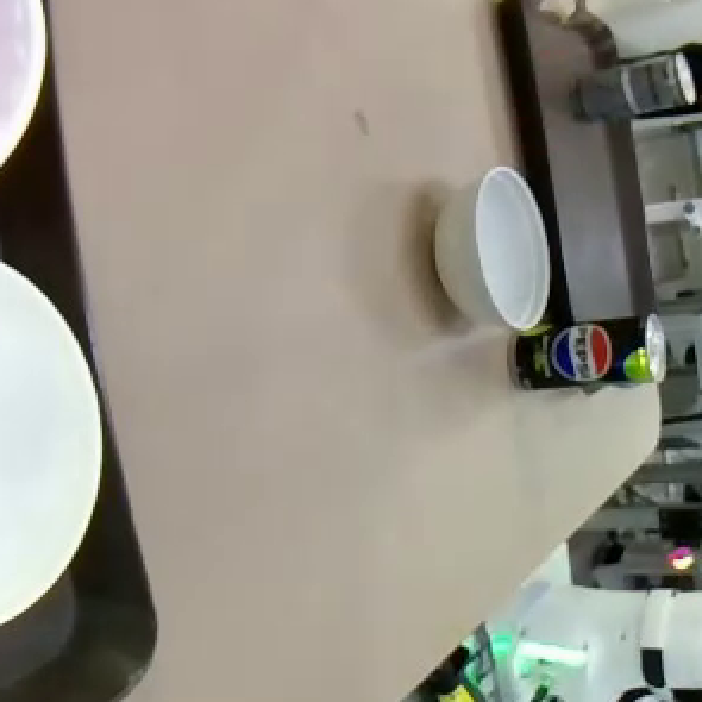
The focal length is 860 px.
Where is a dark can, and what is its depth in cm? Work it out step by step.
Position in the image: (617, 351)
Endpoints: (511, 357), (666, 347)
Size in pixels = sqrt((666 - 511)^2 + (357 - 347)^2) = 155 px
Real size: about 12.3 cm
Distance from the camera = focal length * real size / size in pixels = 860 * 12.3 / 155 = 68.2 cm
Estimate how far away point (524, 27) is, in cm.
68.0
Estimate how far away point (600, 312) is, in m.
0.860
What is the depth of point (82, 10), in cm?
31.5
